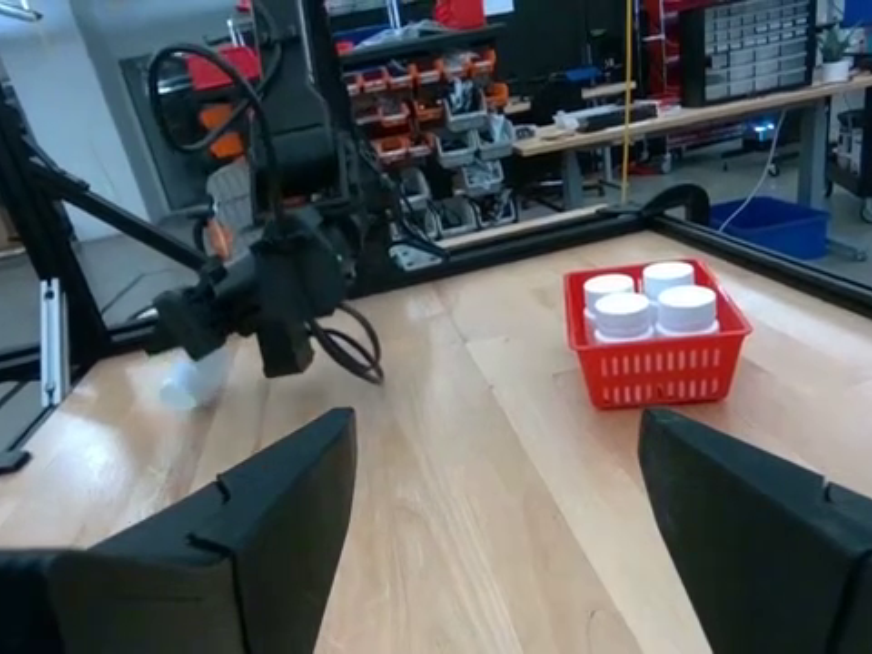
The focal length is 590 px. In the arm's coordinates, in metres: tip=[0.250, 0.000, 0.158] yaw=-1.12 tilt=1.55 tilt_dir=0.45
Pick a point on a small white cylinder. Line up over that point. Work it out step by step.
Small white cylinder: at (663, 275)
Spot straight below the gripper: below the image
Error right in the image ≈ 0.140 m
Error up in the image ≈ 0.321 m
Image right, in the arm's axes = (cos(yaw), sin(yaw)) = (cos(-1.12), sin(-1.12)) = (0.436, -0.900)
Image up, in the arm's axes = (-sin(yaw), cos(yaw)) = (0.900, 0.436)
Move = error right × image right + error up × image up = 0.140 × (0.436, -0.900) + 0.321 × (0.900, 0.436) = (0.350, 0.014) m
New position = tip + move = (0.250, 0.000) + (0.350, 0.014) = (0.600, 0.014) m
Length of the move = √(0.350² + 0.014²) = 0.350 m
Lined up to begin with (within 0.02 m)? 0.350 ≥ 0.02, so no
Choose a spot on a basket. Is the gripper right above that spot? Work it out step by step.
Basket: at (660, 371)
Spot straight below the gripper: below the image
Error right in the image ≈ 0.113 m
Error up in the image ≈ 0.260 m
Image right, in the arm's axes = (cos(yaw), sin(yaw)) = (cos(-1.12), sin(-1.12)) = (0.436, -0.900)
Image up, in the arm's axes = (-sin(yaw), cos(yaw)) = (0.900, 0.436)
Move = error right × image right + error up × image up = 0.113 × (0.436, -0.900) + 0.260 × (0.900, 0.436) = (0.283, 0.012) m
New position = tip + move = (0.250, 0.000) + (0.283, 0.012) = (0.533, 0.012) m
Length of the move = √(0.283² + 0.012²) = 0.283 m
Lined up (within 0.02 m)? 0.283 ≥ 0.02, so no
